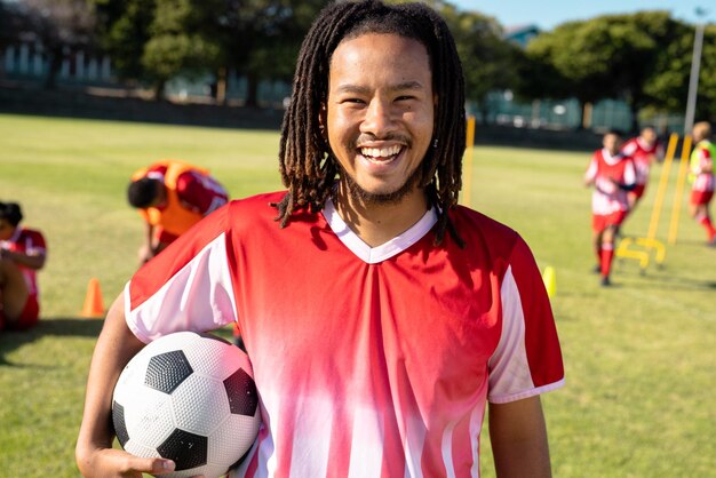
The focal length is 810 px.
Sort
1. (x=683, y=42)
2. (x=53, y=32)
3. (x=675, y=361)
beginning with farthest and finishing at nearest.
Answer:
1. (x=683, y=42)
2. (x=53, y=32)
3. (x=675, y=361)

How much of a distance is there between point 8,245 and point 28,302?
0.66 meters

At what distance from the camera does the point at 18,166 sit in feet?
62.9

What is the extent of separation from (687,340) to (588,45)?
177 feet

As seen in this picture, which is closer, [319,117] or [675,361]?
[319,117]

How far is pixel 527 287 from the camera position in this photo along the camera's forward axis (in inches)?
74.4

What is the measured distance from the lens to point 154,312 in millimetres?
1997

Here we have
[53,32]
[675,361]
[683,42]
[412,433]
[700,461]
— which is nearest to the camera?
[412,433]

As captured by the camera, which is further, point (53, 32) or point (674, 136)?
point (53, 32)

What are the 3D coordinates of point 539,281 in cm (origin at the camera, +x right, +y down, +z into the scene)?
(43, 10, 193)

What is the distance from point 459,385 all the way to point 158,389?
0.77m

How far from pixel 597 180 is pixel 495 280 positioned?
371 inches

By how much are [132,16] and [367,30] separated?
50.6 metres

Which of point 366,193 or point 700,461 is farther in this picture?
point 700,461

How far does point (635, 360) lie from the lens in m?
6.84

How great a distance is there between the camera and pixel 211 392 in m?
2.05

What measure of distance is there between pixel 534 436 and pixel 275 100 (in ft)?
251

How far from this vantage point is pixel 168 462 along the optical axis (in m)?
1.89

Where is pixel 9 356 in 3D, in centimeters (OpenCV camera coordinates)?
(-265, 89, 619)

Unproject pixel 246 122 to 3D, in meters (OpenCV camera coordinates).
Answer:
(-6.66, -6.94, 48.62)

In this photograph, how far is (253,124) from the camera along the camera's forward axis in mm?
48812

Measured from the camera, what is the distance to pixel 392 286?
1.87 meters

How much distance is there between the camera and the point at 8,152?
72.1 ft
